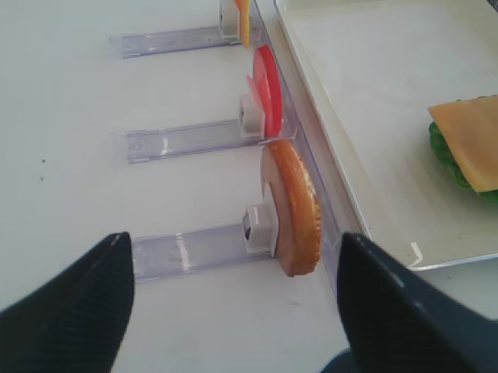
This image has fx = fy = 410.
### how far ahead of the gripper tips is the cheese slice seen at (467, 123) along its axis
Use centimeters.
I'd say 23.1 cm.

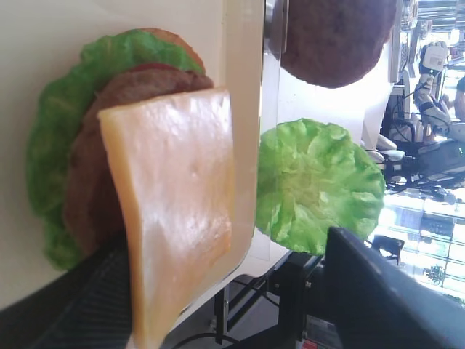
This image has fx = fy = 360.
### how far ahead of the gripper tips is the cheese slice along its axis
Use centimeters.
I'd say 0.6 cm.

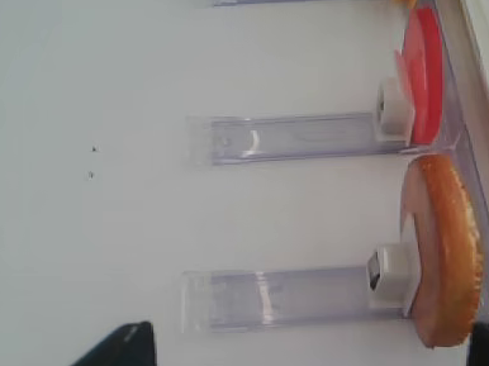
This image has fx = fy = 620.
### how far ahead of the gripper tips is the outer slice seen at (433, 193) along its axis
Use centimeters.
I'd say 16.3 cm.

